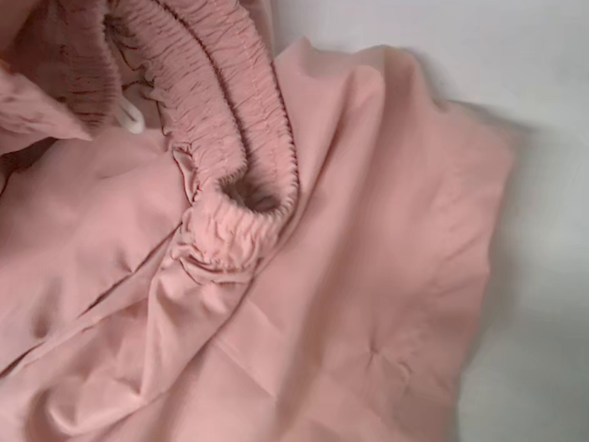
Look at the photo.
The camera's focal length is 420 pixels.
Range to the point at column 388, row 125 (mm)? 198
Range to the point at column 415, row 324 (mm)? 180
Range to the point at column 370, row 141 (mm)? 190
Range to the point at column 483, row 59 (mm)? 228
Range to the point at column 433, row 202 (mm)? 189
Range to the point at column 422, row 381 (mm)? 175
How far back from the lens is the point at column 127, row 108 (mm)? 199
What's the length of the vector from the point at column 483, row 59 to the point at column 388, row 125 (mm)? 66
